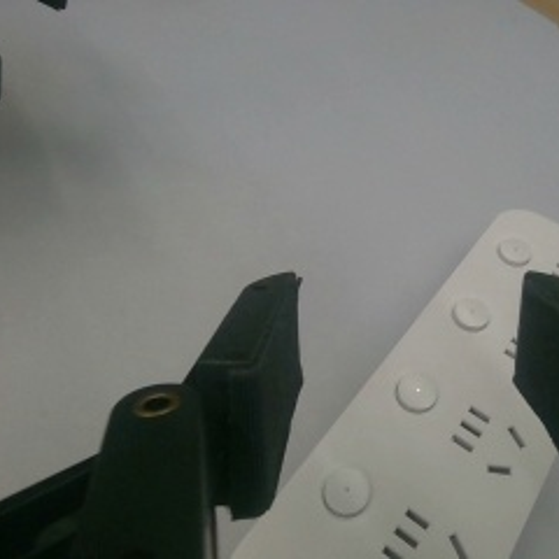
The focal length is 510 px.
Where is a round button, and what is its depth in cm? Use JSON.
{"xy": [348, 483], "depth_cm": 15.9}
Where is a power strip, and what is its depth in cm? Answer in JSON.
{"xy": [415, 483], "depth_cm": 16.3}
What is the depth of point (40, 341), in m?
0.216
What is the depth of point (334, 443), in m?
0.169
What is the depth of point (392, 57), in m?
0.387
